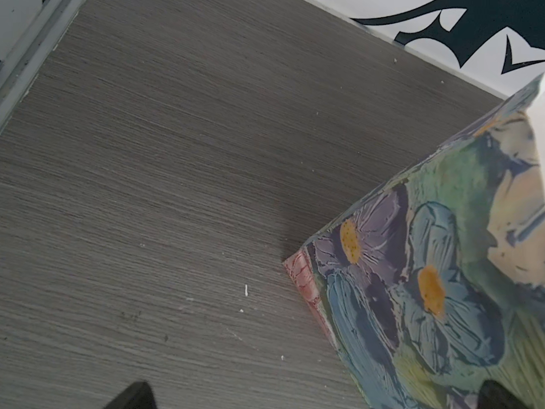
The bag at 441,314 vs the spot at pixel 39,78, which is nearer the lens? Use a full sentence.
Between the bag at 441,314 and the spot at pixel 39,78, the one that comes first in depth is the bag at 441,314.
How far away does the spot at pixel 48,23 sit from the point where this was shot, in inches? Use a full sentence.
Relative to the camera, the spot at pixel 48,23 sits at a depth of 15.6 in.
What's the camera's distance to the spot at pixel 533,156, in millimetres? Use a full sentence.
In camera coordinates, the spot at pixel 533,156 has a depth of 84 mm.
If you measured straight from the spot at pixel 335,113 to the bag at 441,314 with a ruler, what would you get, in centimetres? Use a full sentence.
A string stretched from the spot at pixel 335,113 to the bag at 441,314 would measure 31.7 cm.
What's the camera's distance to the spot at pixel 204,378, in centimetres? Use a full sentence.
The z-distance from the camera to the spot at pixel 204,378 is 28.3 cm.
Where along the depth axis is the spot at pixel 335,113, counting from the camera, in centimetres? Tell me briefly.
The depth of the spot at pixel 335,113 is 40.6 cm.
